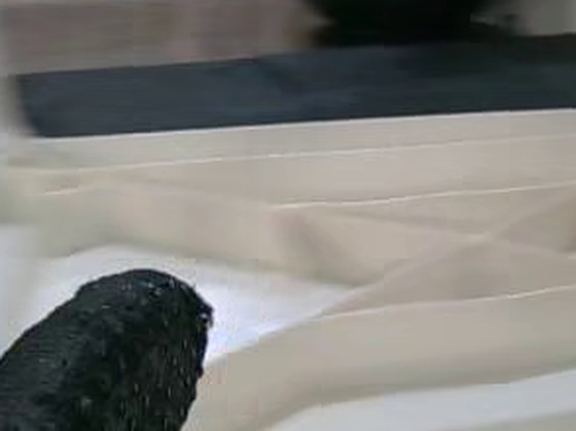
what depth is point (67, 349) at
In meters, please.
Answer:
0.078 m
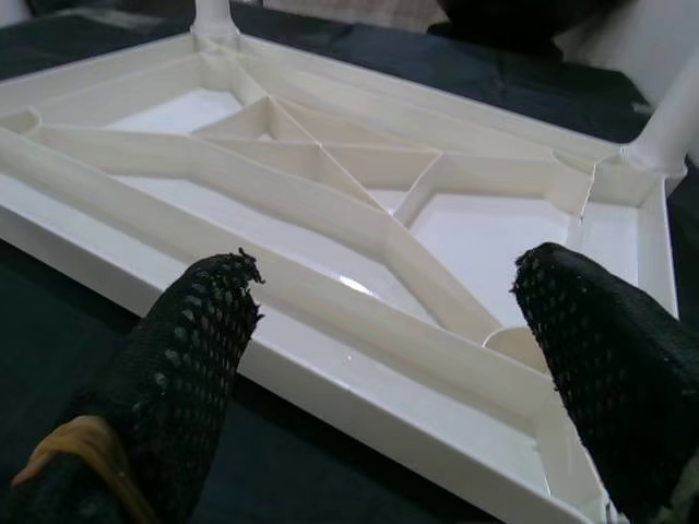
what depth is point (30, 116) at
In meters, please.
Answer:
0.283 m
